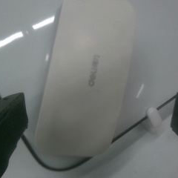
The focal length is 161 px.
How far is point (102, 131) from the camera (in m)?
0.119
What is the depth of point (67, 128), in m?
0.115
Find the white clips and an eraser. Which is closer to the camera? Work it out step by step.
White clips: pixel (154, 118), depth ≈ 16.0 cm
Eraser: pixel (88, 74), depth ≈ 11.2 cm
Compare the depths: 11.2 < 16.0
Closer to the camera: eraser
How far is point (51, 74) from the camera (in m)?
0.112
